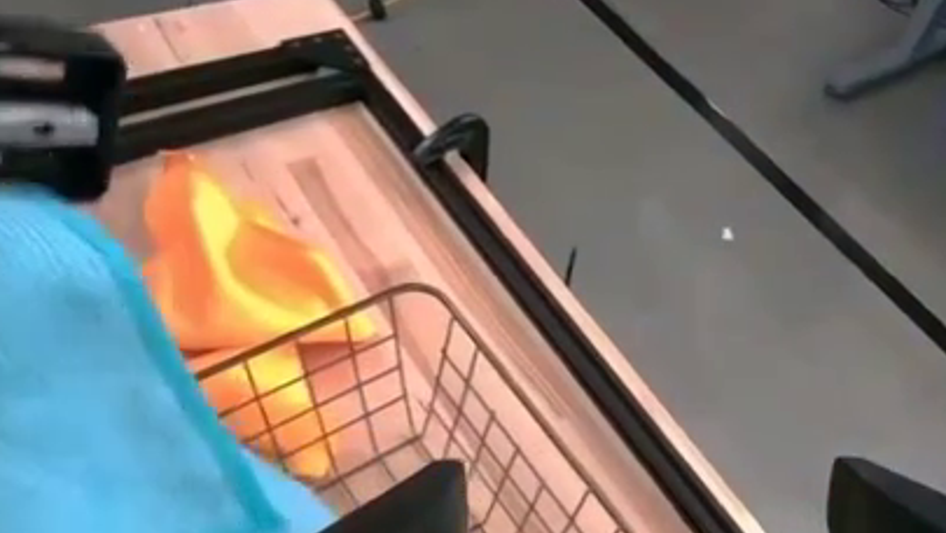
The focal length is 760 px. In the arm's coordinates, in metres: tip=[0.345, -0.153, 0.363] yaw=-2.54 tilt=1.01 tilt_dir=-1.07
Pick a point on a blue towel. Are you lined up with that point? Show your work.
Blue towel: at (50, 501)
Where the gripper would land, going straight down: below the image
Offset right in the image ≈ -0.101 m
Offset up in the image ≈ 0.011 m
Image right, in the arm's axes = (cos(yaw), sin(yaw)) = (cos(-2.54), sin(-2.54)) = (-0.824, -0.566)
Image up, in the arm's axes = (-sin(yaw), cos(yaw)) = (0.566, -0.824)
Move = offset right × image right + offset up × image up = -0.101 × (-0.824, -0.566) + 0.011 × (0.566, -0.824) = (0.089, 0.048) m
Goal = tip + move = (0.345, -0.153) + (0.089, 0.048) = (0.434, -0.105) m
Distance to move = √(0.089² + 0.048²) = 0.101 m
Lined up (within 0.02 m)? 0.101 ≥ 0.02, so no
